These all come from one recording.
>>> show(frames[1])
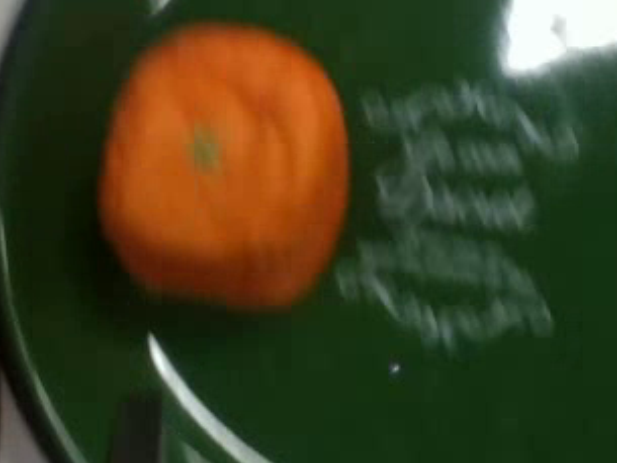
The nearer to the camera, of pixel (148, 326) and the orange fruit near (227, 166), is the orange fruit near (227, 166).
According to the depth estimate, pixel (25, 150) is 0.293 metres from the camera.
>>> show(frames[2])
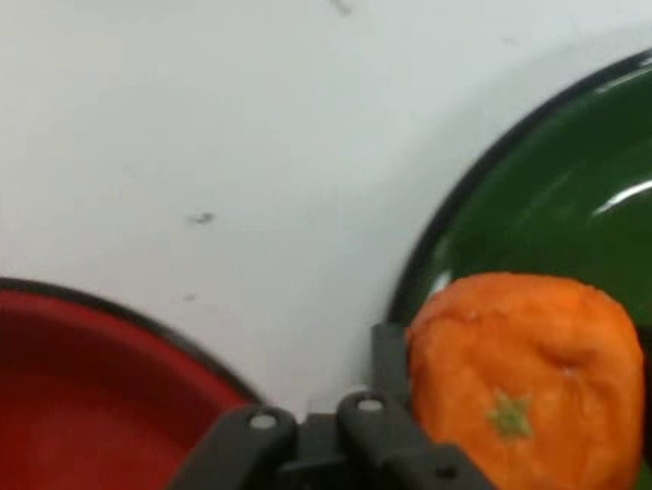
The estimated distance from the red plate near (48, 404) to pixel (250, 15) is 0.133 metres.
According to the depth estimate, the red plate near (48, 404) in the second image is 0.272 metres from the camera.
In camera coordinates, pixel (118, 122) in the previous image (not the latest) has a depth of 0.272 metres.
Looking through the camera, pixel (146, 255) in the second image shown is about 0.282 metres away.
